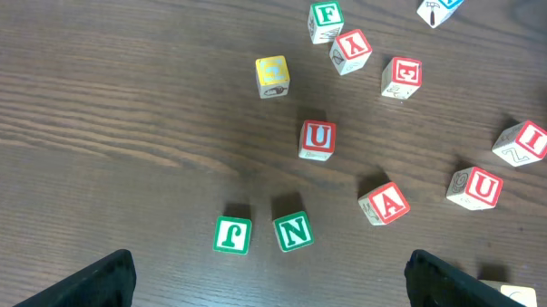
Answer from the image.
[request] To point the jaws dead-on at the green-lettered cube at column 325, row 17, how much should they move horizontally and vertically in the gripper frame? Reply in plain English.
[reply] In the wrist camera view, aligning the jaws with the green-lettered cube at column 325, row 17 takes a move of 6.1 cm to the right and 7.4 cm up.
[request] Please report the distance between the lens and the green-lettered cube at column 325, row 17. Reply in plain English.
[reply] The green-lettered cube at column 325, row 17 is at a depth of 31.1 cm.
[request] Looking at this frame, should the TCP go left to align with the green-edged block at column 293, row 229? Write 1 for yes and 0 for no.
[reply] 0
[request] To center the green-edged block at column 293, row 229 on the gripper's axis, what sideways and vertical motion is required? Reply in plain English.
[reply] To line the gripper up with the green-edged block at column 293, row 229 in its own frame, it should move 2.3 cm to the right and 9.3 cm down.
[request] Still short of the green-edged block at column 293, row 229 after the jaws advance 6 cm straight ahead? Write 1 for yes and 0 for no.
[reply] 1
